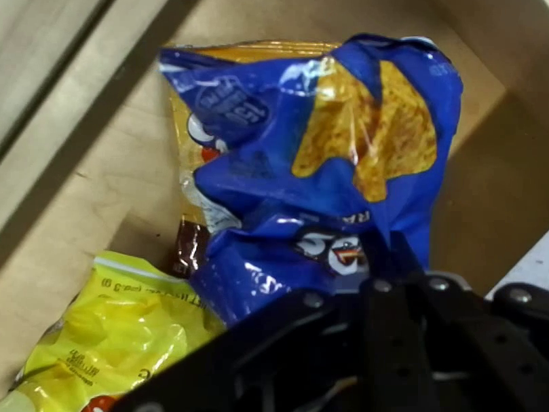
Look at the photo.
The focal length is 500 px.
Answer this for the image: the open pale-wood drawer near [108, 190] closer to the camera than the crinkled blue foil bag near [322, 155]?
no
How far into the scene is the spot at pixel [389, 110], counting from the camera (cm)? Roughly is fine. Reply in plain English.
Maybe 13 cm.
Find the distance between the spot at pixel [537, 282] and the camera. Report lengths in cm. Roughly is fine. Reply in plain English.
Close to 16 cm.
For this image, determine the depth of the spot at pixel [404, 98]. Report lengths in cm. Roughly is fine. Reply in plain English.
About 14 cm from the camera.
